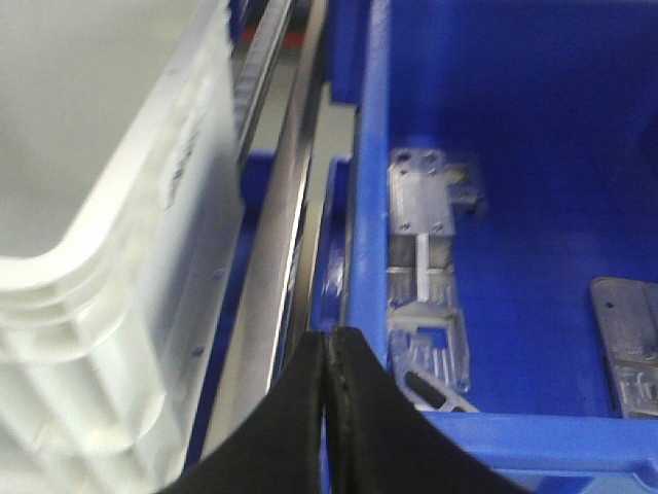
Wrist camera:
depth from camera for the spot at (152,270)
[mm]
286 millimetres
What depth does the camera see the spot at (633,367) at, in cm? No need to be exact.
41 centimetres
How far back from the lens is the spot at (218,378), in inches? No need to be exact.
15 inches
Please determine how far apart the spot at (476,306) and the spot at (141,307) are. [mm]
301 millimetres
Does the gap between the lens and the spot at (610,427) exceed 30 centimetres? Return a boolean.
false
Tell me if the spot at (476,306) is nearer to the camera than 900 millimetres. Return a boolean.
true
